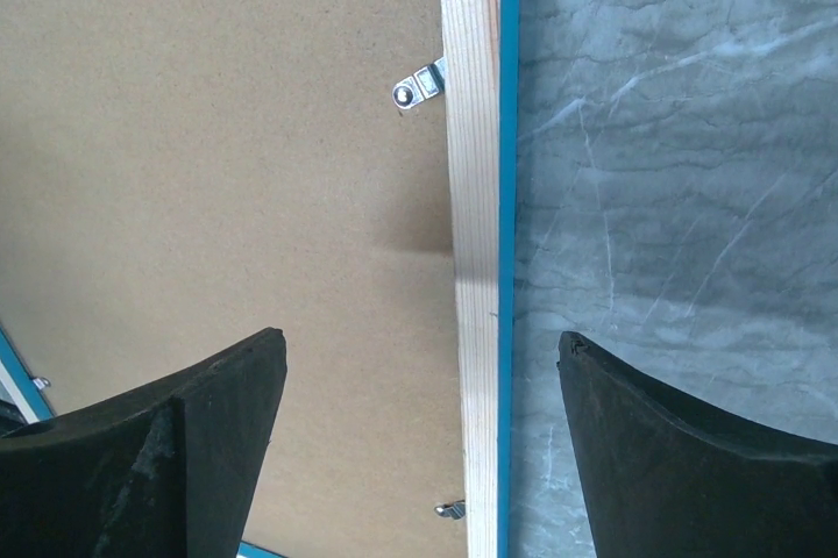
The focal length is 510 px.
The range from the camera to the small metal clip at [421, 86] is 14.8 centimeters.
